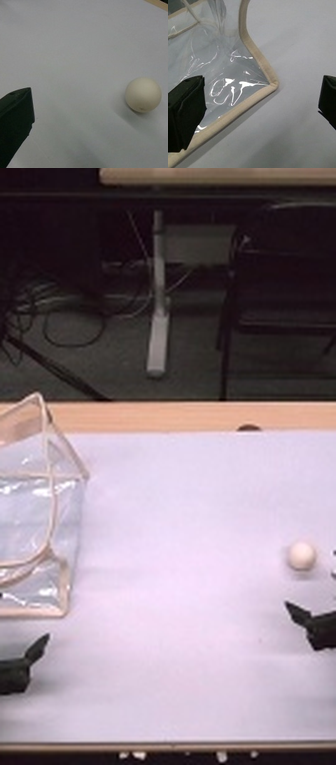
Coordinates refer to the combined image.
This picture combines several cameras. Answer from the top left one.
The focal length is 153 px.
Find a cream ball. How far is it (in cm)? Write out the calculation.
Pixel: (143, 94)
Opposite edges: (124, 95), (161, 95)
Size in the image = 161 - 124 = 37 px
True size ≈ 3.9 cm
Depth = focal length · true size / size in the image = 153 · 3.9 / 37 = 16.1 cm
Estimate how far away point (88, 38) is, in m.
0.25
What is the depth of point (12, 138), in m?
0.07
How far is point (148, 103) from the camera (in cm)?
15.9
